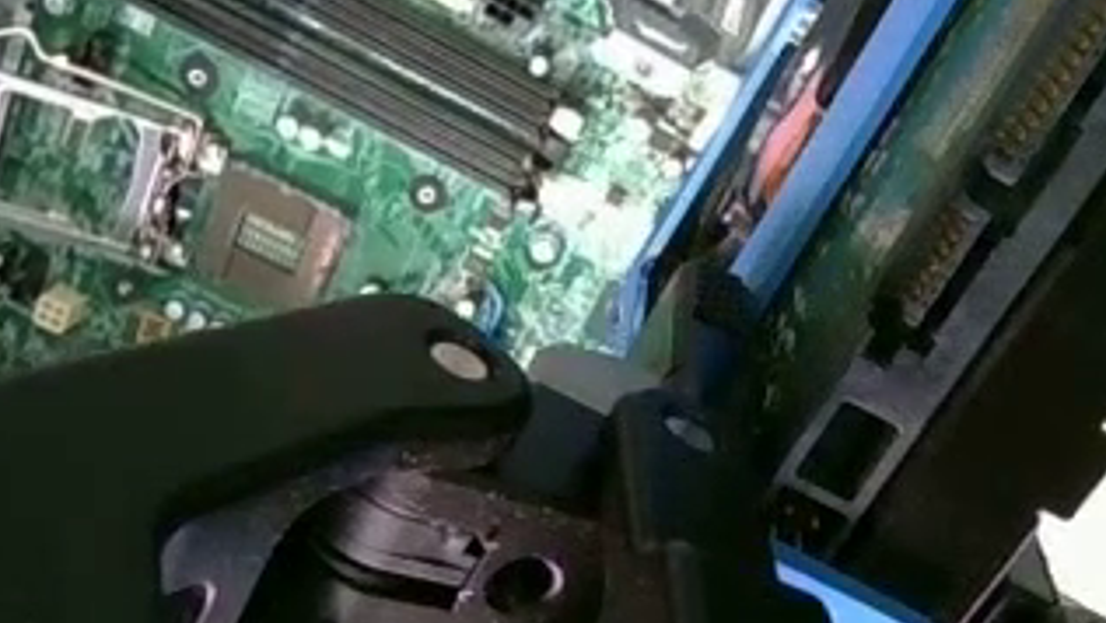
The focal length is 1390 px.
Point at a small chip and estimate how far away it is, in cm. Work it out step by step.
Position in the image: (274, 239)
Opposite edges: (207, 216), (330, 274)
Apparent size = sqrt((330 - 207)**2 + (274 - 216)**2) = 136 px
True size ~ 4.1 cm
Depth = focal length * true size / apparent size = 1390 * 4.1 / 136 = 41.9 cm
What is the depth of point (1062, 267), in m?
0.117
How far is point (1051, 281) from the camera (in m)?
0.117
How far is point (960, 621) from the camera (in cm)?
13.5
